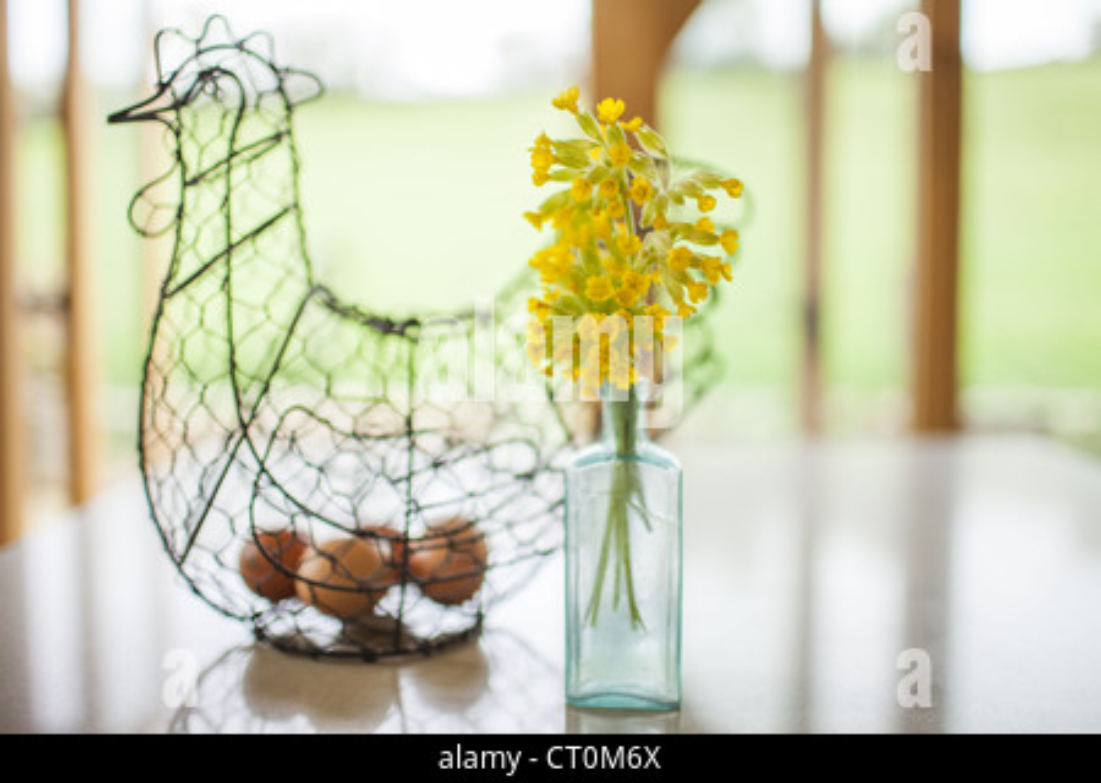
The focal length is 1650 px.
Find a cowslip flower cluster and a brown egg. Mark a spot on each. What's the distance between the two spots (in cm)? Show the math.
Cowslip flower cluster: at (620, 248), depth ≈ 74.8 cm
Brown egg: at (343, 576), depth ≈ 83.3 cm
Difference across the image ≈ 20.8 cm
Depth difference = 83.3 - 74.8 = 8.5 cm
Total distance = √(difference across the image² + depth difference²) = √(20.8² + 8.5²) = 22.5 cm
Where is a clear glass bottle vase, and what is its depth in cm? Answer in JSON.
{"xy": [622, 568], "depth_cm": 79.4}
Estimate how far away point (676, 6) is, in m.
1.122
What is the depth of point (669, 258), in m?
0.748
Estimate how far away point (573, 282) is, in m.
0.752
